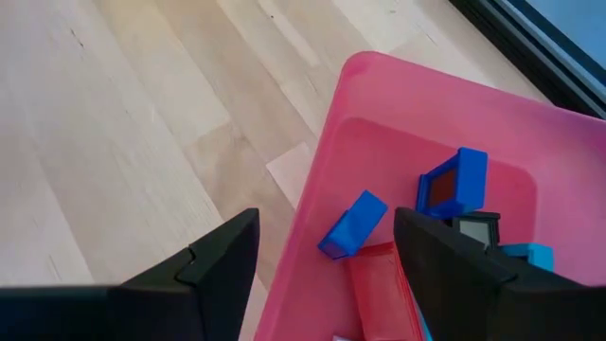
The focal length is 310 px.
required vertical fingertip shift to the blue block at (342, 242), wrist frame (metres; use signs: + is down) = 0.037
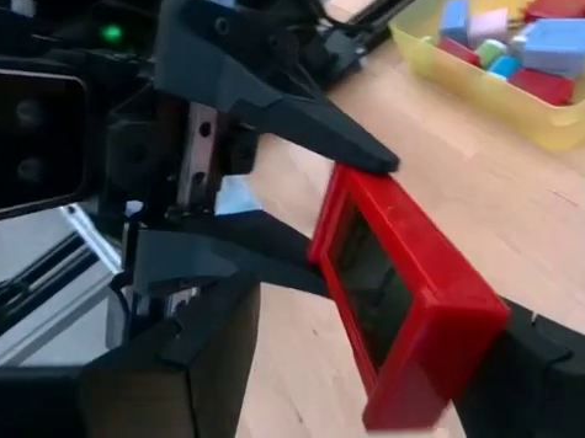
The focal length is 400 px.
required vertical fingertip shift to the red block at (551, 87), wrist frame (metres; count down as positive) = -0.035
